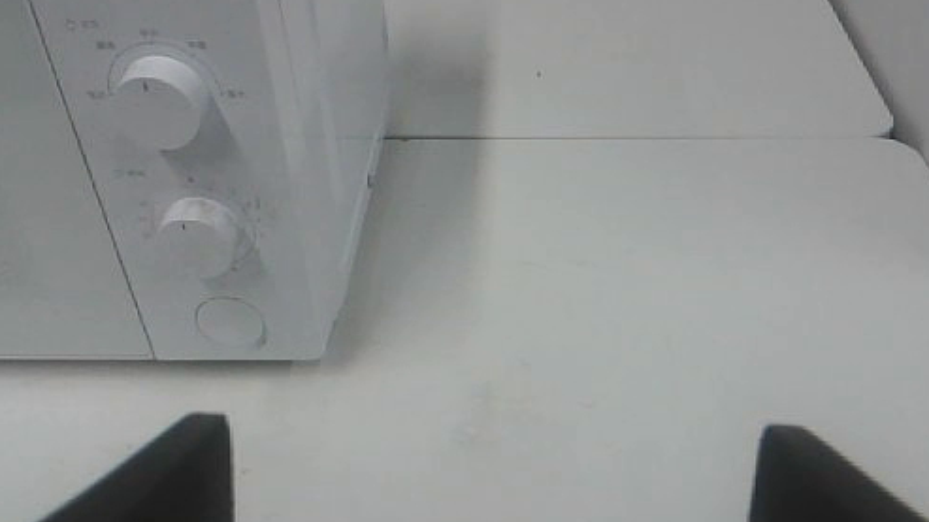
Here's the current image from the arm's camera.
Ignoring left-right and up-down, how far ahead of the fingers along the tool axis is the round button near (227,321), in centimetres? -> Roughly 33.8 centimetres
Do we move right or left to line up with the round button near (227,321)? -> Left
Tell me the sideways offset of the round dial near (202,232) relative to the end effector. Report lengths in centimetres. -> Left by 13.0 centimetres
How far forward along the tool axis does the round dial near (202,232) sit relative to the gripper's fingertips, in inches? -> Roughly 12.0 inches
